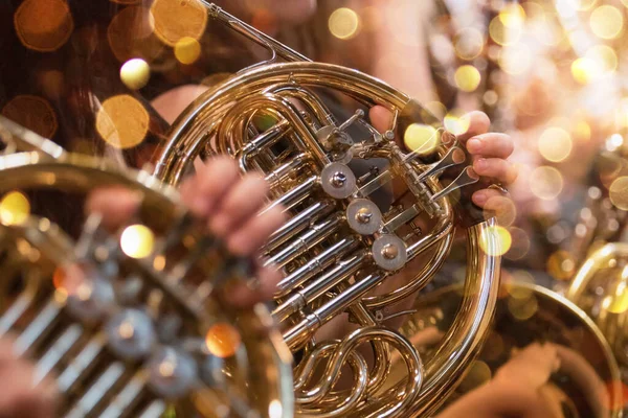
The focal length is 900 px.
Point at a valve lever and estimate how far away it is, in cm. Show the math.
Position in the image: (458, 183)
Edges: (431, 200), (476, 172)
Size in the image = √((476 - 431)² + (200 - 172)²) = 53 px
Real size ≈ 4.8 cm
Depth = focal length × real size / size in the image = 900 × 4.8 / 53 = 81.5 cm
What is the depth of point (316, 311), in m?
0.797
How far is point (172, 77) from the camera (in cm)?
99.3
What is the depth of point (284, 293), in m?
0.790
